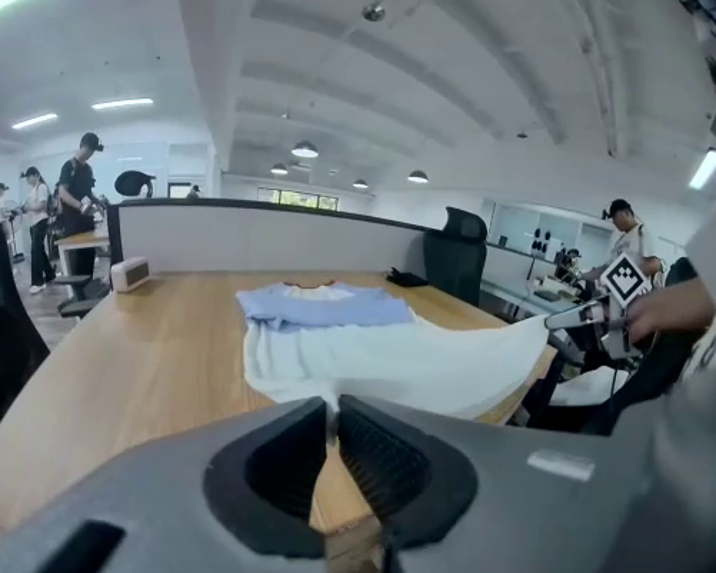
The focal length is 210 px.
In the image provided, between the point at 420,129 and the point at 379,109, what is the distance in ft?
4.194

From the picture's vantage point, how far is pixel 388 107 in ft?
13.618

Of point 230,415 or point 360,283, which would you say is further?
point 360,283

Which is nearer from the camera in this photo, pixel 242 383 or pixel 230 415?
pixel 230 415

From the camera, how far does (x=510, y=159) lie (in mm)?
4455

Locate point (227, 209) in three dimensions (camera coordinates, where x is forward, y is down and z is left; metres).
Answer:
(0.657, -0.280, 0.452)

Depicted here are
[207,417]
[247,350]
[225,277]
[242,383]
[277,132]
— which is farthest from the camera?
[277,132]

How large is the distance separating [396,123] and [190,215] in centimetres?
559.2

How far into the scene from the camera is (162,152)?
119.35 inches

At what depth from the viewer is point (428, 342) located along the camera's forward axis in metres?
0.465

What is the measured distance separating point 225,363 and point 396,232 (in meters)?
0.976

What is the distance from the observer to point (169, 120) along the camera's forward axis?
2763mm

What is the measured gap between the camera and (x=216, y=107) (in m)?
1.991

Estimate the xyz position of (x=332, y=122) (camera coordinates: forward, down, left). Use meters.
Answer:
(4.609, -4.080, 0.524)

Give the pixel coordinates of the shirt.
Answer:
(362, 347)

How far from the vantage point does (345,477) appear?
0.588 ft

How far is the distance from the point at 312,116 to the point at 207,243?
5.423 metres

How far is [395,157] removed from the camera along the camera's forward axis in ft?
20.966
